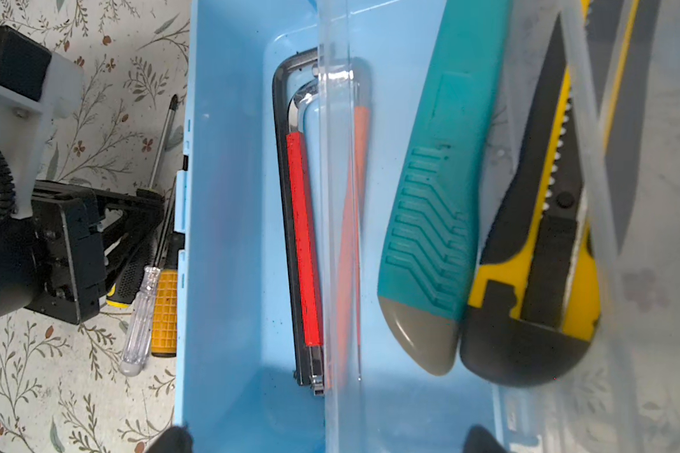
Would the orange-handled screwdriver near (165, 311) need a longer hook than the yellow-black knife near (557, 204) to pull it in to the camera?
yes
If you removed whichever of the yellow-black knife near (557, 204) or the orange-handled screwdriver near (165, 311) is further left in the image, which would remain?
the yellow-black knife
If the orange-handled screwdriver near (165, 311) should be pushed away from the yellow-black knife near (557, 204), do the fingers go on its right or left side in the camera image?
right
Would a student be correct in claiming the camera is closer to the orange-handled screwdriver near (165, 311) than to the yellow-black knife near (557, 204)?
no
